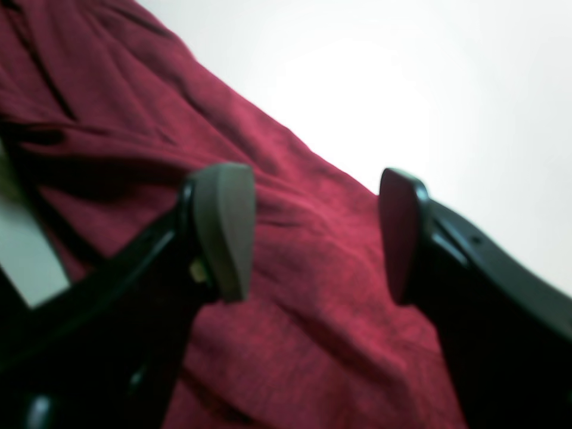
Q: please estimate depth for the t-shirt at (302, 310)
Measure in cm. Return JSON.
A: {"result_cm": 17.7}
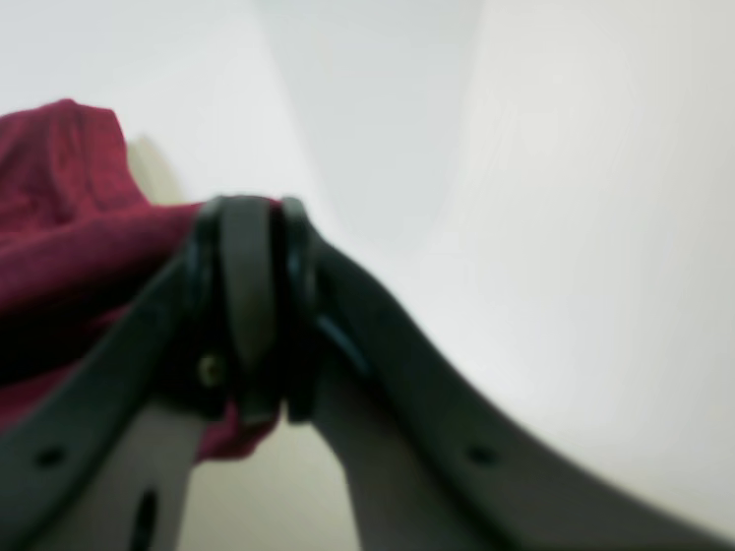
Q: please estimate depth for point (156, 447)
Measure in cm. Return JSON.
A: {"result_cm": 7.2}
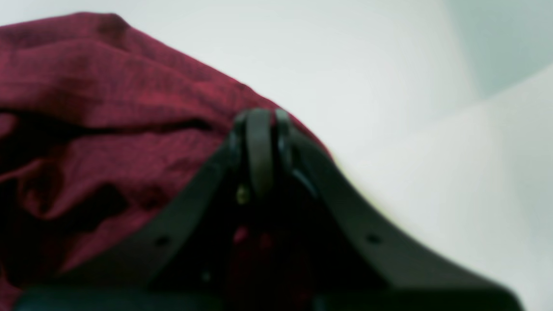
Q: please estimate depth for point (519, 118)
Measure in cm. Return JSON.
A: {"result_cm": 12.8}
